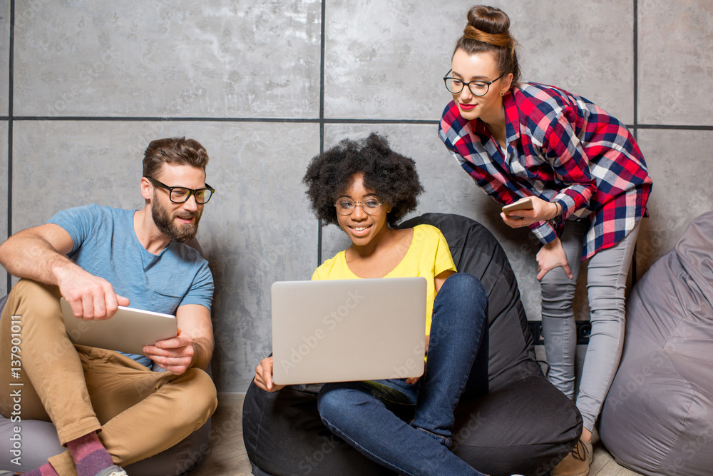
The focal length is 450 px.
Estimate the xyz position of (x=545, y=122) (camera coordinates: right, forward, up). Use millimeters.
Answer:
(630, 1486, 384)

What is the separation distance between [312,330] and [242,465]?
2.64 feet

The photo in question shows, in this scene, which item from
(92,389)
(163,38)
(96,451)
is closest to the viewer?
(96,451)

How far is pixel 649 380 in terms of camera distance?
1.52 m

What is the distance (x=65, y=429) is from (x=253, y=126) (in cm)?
143

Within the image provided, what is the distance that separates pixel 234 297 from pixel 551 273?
1.41 metres

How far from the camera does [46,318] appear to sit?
119 cm

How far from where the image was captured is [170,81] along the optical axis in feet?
6.86

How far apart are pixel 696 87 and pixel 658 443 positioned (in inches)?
66.7

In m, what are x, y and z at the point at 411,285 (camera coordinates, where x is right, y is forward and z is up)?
(0.13, 1.10, -0.12)

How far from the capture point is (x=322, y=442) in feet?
4.48

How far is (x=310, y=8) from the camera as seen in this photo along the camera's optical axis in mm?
2080

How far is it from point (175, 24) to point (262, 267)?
1201 mm

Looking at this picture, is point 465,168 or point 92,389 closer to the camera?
point 92,389

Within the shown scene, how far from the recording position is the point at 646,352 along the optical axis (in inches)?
64.1

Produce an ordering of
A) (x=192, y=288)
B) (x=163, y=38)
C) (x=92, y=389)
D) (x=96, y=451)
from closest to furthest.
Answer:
(x=96, y=451)
(x=92, y=389)
(x=192, y=288)
(x=163, y=38)

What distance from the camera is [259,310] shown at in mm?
2154

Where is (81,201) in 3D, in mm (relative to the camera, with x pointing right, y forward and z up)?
(-1299, 2111, 172)

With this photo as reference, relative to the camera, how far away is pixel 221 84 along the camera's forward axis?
2094 millimetres

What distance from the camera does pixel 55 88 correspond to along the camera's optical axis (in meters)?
2.10

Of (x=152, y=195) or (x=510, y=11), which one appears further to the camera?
(x=510, y=11)

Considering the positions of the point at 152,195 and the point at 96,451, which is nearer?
the point at 96,451

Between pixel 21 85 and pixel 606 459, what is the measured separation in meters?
2.93
